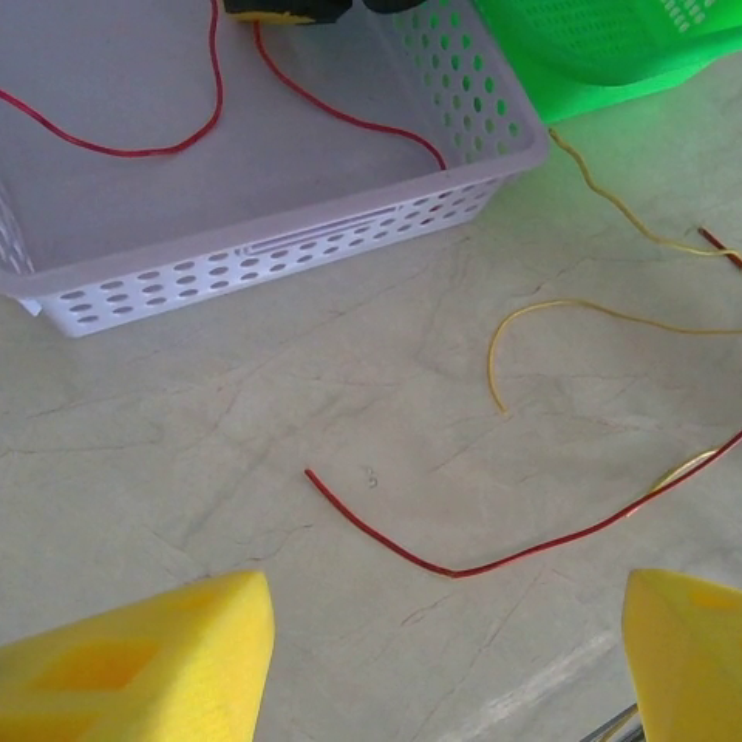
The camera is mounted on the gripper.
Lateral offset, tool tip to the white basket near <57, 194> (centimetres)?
left by 19.4 centimeters
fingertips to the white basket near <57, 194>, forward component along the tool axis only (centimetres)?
24.4 centimeters
